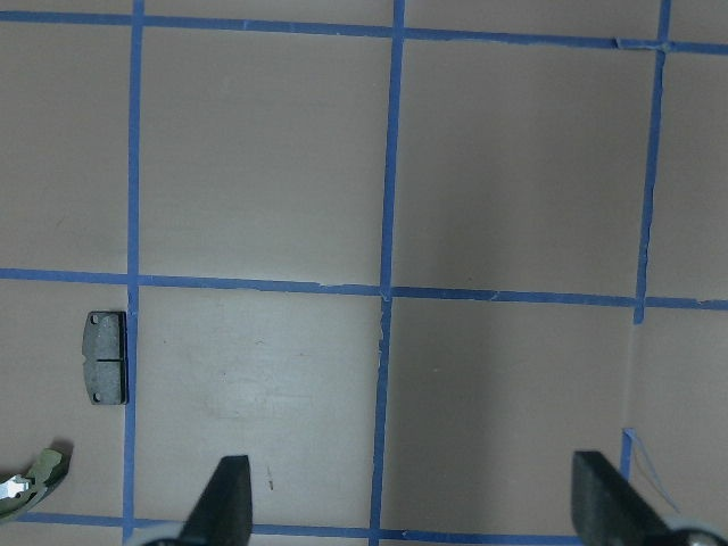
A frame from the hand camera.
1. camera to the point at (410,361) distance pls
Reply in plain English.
Close to 20 inches.
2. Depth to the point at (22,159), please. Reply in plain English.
Estimated at 19 inches.
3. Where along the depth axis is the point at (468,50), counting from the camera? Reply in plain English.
Roughly 19 inches from the viewpoint.
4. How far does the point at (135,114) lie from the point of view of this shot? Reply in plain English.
19 inches or so.
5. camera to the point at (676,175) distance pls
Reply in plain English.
About 20 inches from the camera.
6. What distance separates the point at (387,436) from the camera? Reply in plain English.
The camera is 20 inches from the point at (387,436).
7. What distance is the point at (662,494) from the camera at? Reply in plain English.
20 inches.
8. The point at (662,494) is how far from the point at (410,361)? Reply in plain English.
Looks like 11 inches.
